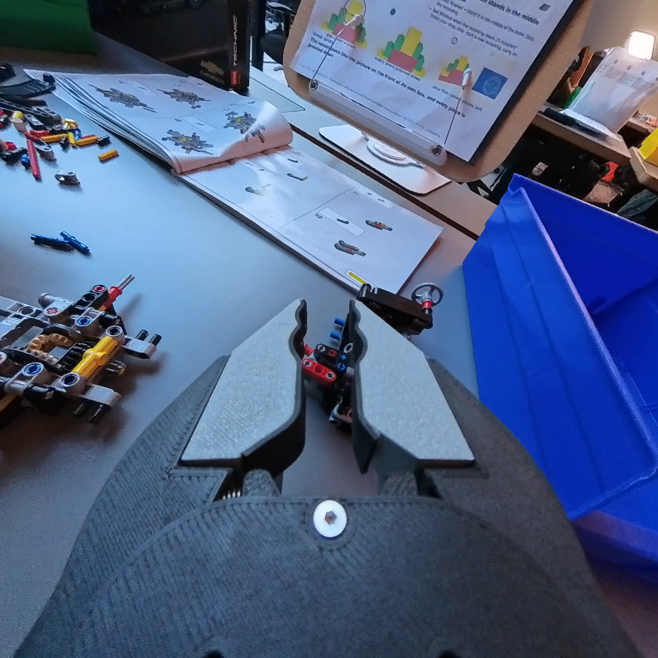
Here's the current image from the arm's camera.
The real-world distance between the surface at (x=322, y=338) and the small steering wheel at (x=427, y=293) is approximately 8.8cm.
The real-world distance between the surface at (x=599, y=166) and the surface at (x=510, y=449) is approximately 225.5cm.
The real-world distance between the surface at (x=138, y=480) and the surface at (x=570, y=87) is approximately 232.3cm.
